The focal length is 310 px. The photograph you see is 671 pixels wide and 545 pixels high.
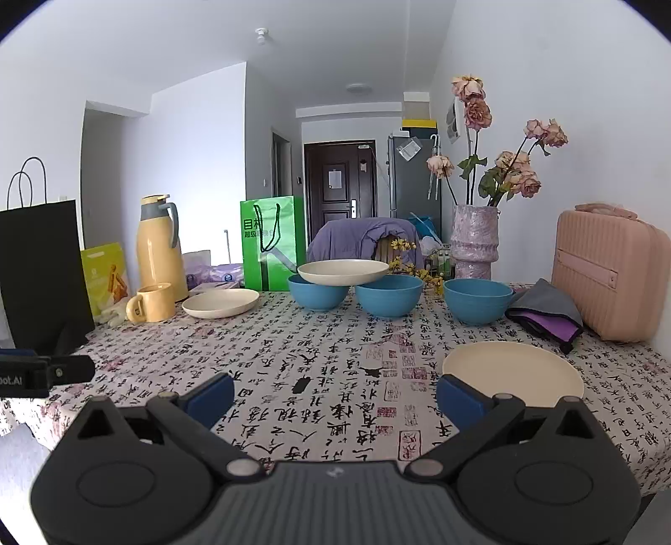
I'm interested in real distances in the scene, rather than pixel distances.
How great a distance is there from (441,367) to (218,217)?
10.156 feet

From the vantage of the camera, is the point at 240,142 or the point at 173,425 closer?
the point at 173,425

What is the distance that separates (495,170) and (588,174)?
0.975 feet

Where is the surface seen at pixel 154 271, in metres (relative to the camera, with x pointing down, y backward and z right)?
(-0.085, -0.752, -0.500)

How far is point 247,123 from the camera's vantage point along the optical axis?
9.108 ft

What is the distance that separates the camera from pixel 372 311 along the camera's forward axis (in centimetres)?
62.0

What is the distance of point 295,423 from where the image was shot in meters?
0.322

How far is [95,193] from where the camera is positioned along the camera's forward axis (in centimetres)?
314.7

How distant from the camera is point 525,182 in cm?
56.1

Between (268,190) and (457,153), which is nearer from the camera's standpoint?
(457,153)

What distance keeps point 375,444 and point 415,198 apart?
3222 mm

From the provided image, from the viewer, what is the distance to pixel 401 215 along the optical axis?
323.1 cm

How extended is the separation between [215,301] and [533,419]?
0.790 metres

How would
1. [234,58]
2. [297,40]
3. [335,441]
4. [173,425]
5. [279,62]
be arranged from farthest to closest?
[279,62] > [234,58] > [297,40] > [335,441] > [173,425]

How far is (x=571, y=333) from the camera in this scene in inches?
16.81

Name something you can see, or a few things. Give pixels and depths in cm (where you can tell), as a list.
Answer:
- black bag (42, 273)
- yellow thermos (159, 247): 74.2 cm
- cream plate (343, 271)
- green bag (273, 243): 85.7 cm
- pink case (608, 277)
- yellow mug (151, 303): 63.9 cm

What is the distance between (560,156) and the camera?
723 millimetres

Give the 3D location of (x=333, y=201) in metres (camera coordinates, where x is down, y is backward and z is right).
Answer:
(-1.677, -4.991, -0.061)
